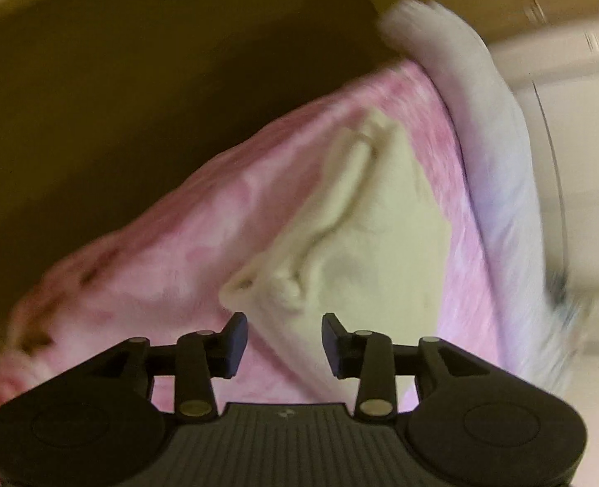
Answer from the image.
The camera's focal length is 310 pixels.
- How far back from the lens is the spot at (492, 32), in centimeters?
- around 106.8 cm
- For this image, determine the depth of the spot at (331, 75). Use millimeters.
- around 1243 mm
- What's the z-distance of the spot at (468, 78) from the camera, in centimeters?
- around 49.3 cm
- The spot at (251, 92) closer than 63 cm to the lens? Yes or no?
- no
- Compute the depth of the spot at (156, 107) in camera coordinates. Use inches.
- around 30.1 in
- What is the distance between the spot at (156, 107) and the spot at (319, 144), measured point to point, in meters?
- around 0.697 m
